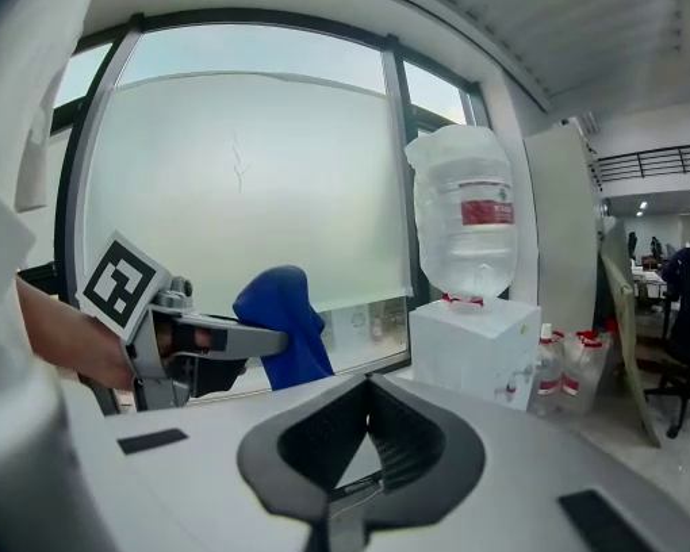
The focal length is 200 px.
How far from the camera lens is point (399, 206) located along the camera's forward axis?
1084mm

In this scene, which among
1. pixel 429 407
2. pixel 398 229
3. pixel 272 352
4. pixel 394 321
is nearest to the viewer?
pixel 429 407

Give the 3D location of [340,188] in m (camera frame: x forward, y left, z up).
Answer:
(0.962, 0.030, 0.427)

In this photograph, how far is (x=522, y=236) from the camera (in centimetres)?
117.7

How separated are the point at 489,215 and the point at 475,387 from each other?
392mm

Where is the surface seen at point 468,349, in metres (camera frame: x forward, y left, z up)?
(0.383, -0.268, -0.164)

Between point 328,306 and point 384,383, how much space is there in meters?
0.889

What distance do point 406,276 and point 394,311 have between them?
24.3 cm

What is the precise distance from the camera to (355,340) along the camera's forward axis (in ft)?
3.802

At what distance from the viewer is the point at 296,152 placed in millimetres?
881

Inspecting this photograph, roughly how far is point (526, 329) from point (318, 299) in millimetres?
808

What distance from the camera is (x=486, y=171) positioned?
1.202 ft

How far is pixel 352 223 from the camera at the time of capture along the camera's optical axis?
0.994 m

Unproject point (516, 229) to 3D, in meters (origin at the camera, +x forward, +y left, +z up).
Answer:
(0.403, -0.426, 0.121)

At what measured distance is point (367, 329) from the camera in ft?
3.873

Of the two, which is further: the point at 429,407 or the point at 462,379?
the point at 462,379

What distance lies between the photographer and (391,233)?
1.074 metres

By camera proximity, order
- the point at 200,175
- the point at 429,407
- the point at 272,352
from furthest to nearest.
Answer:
the point at 200,175, the point at 272,352, the point at 429,407

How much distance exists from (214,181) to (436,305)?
3.245 feet

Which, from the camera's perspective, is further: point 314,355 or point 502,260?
point 502,260

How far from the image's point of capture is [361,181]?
3.281ft

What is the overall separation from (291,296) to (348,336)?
993 millimetres

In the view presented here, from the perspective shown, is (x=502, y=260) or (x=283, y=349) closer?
(x=283, y=349)
